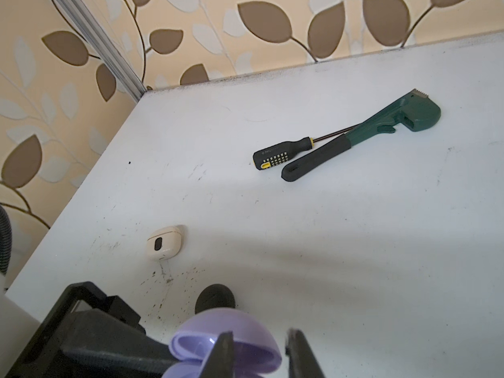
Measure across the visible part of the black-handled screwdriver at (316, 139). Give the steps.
Physical size ≈ 16.5 cm
Opposite edges: (253, 163), (358, 124)
Size in the image = √((358 - 253)² + (163 - 124)²) = 112 px
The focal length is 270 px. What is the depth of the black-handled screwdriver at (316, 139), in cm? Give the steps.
Depth = focal length × physical size / size in the image = 270 × 16.5 / 112 = 39.8 cm
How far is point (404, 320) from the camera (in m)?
0.259
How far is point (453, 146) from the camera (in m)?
0.341
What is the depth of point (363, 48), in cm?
52.8
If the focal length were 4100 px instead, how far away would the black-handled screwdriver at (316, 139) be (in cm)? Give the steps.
Depth = focal length × physical size / size in the image = 4100 × 16.5 / 112 = 604.0 cm
